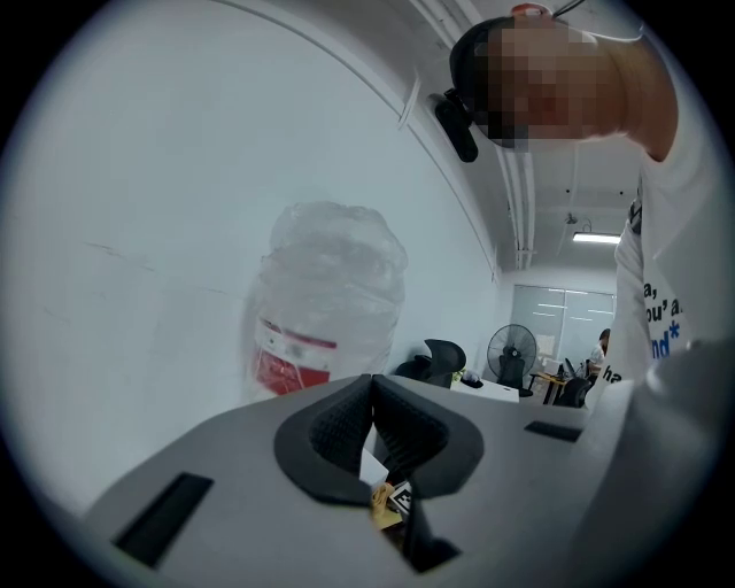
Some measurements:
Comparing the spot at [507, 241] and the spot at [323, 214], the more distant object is the spot at [507, 241].
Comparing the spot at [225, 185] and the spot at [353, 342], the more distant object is the spot at [225, 185].
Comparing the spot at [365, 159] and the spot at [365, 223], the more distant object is the spot at [365, 159].
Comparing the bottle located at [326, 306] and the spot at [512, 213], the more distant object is the spot at [512, 213].
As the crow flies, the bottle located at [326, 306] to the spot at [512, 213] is 2.441 metres.
